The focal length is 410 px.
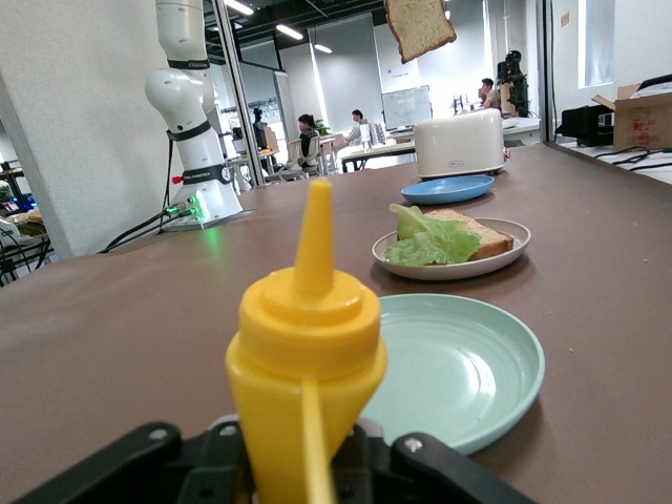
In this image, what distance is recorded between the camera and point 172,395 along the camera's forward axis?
1.119ft

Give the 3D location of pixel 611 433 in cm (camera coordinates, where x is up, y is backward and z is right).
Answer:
(-10.0, -22.6, 15.3)

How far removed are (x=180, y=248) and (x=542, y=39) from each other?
1364mm

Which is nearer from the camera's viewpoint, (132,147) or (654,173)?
(654,173)

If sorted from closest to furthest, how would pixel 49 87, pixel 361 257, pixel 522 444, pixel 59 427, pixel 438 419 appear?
pixel 522 444
pixel 438 419
pixel 59 427
pixel 361 257
pixel 49 87

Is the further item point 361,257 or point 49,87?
point 49,87

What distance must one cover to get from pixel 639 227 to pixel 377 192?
67.4 cm

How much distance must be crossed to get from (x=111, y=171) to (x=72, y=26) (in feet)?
1.33

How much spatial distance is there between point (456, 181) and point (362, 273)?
0.53 metres

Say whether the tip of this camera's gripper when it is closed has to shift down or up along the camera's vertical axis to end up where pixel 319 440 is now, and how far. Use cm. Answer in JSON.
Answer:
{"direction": "up", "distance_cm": 1.9}

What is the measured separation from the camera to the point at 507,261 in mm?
454

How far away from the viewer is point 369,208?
0.94 metres

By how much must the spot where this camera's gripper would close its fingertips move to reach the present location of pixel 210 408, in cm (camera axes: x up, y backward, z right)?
(-6.0, -15.0, -8.9)

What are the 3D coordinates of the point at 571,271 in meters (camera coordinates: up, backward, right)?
(-0.019, -0.434, 0.250)

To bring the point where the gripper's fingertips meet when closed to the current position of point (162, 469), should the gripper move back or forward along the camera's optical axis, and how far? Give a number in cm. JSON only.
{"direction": "back", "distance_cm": 6.2}

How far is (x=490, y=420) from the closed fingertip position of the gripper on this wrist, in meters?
0.13

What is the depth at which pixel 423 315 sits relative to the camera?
366 millimetres

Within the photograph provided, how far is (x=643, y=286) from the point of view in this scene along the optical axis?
37.8 cm

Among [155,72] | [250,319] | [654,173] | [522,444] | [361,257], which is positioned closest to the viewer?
[250,319]

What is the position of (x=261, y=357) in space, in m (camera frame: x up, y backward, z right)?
(-0.025, -0.097, -0.018)

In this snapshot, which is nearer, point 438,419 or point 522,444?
point 522,444

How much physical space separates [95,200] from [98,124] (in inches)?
9.17

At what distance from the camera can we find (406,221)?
1.805 feet

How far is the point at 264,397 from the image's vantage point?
96mm

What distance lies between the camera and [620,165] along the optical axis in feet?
3.05

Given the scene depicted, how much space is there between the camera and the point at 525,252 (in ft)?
1.68

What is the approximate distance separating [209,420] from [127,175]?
1210 mm
